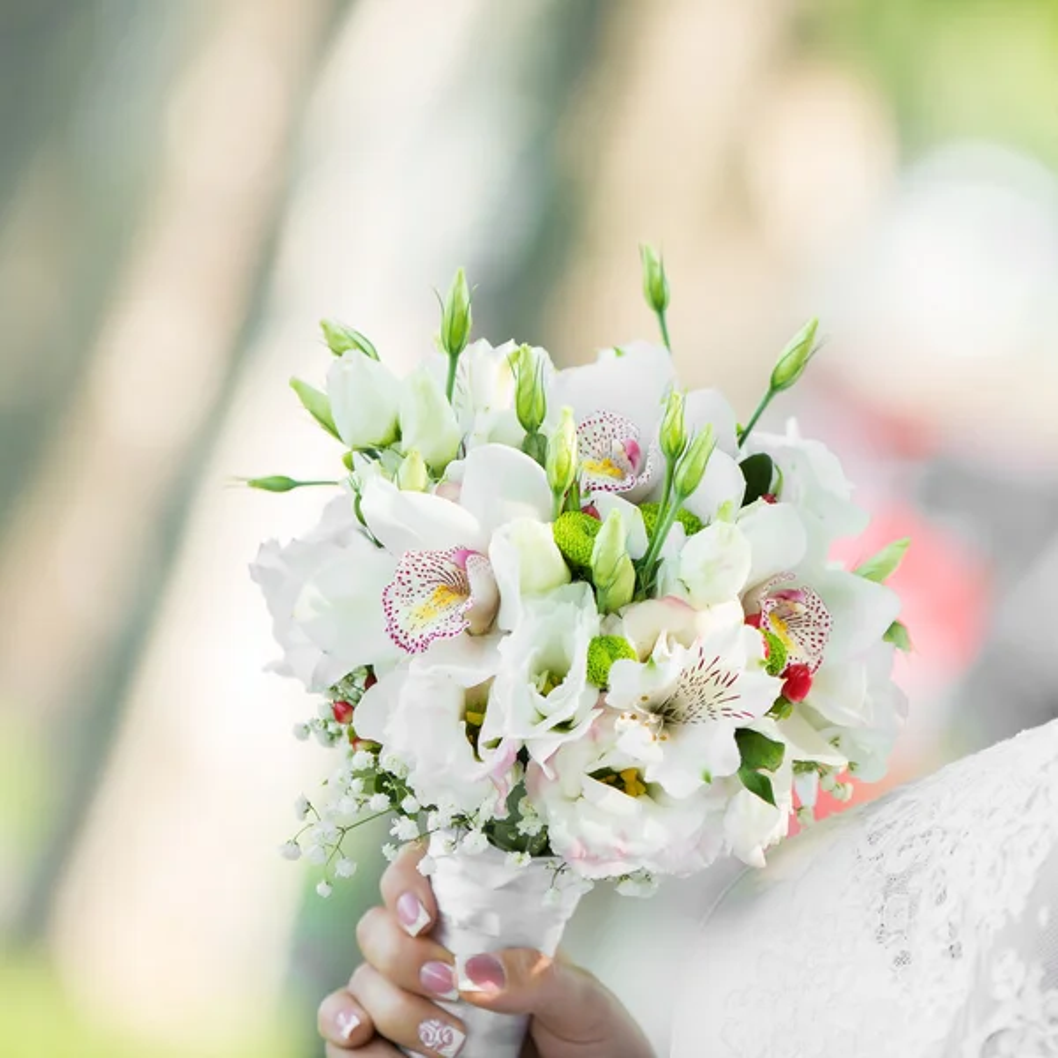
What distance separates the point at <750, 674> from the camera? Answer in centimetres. 61.6
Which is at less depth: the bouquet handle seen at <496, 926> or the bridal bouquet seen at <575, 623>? bridal bouquet
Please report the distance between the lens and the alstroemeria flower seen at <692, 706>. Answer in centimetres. 62.8
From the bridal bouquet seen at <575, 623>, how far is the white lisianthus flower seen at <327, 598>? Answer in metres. 0.090
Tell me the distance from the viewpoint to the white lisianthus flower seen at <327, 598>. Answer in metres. 0.651
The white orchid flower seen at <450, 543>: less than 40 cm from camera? no
